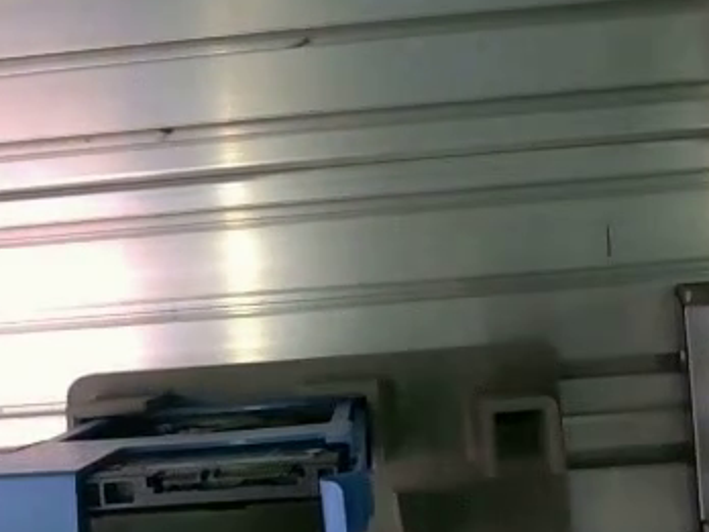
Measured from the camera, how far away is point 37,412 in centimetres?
36.8

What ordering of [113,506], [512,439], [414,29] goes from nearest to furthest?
[113,506], [512,439], [414,29]

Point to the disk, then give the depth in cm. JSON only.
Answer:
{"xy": [166, 490], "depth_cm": 21.0}

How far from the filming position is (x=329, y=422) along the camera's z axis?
0.273 meters

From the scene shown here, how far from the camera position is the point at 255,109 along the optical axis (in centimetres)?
37.2

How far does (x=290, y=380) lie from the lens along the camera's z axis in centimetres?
36.3

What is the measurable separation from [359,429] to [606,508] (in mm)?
146

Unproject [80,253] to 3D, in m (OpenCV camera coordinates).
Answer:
(-0.127, -0.006, 0.371)

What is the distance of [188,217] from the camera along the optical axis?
37.1cm

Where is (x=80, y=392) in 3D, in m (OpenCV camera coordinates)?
(-0.125, 0.058, 0.362)

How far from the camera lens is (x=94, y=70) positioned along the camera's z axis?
1.230ft

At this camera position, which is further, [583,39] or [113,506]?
[583,39]

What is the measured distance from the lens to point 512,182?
367 millimetres

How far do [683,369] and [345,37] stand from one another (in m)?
0.213

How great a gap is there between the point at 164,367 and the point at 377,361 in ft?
0.320

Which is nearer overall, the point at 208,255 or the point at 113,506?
the point at 113,506

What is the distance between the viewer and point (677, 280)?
36.3cm

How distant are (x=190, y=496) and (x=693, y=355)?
237mm
